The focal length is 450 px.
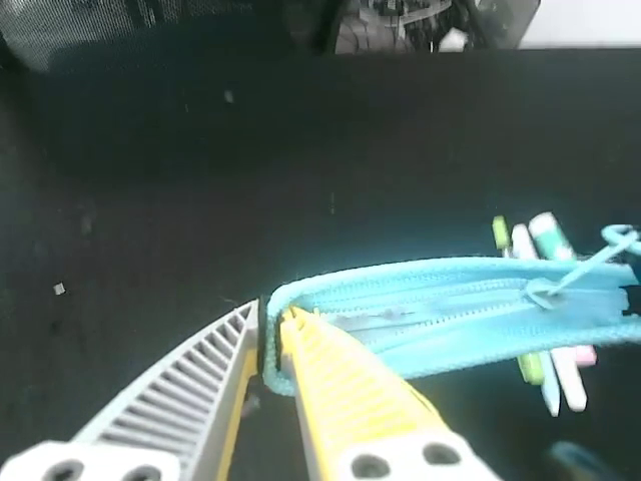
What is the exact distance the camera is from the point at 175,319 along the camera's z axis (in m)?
0.37

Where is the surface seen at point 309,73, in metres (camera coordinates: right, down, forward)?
(0.000, -0.180, 0.512)

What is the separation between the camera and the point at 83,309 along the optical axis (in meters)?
0.38

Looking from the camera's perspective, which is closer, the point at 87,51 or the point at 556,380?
the point at 556,380

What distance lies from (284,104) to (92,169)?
0.20 m

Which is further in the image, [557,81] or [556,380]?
[557,81]

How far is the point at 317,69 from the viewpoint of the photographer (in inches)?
20.29

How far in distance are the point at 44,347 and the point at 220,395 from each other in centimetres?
33.2

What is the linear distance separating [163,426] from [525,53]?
22.56 inches

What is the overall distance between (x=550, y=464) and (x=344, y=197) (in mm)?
260

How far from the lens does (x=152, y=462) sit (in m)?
0.07

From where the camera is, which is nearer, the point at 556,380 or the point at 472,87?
the point at 556,380

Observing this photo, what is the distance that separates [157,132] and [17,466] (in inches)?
17.34

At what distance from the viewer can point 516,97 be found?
0.49 m

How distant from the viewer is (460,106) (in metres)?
0.48

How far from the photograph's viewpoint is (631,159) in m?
0.45

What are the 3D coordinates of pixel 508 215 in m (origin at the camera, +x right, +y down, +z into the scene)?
(0.181, -0.017, 0.416)

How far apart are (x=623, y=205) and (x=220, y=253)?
0.37m

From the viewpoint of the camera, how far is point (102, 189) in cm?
43.4

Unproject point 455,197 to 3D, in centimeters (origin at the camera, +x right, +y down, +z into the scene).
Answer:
(13.6, -3.4, 42.7)

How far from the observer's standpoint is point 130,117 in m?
0.48
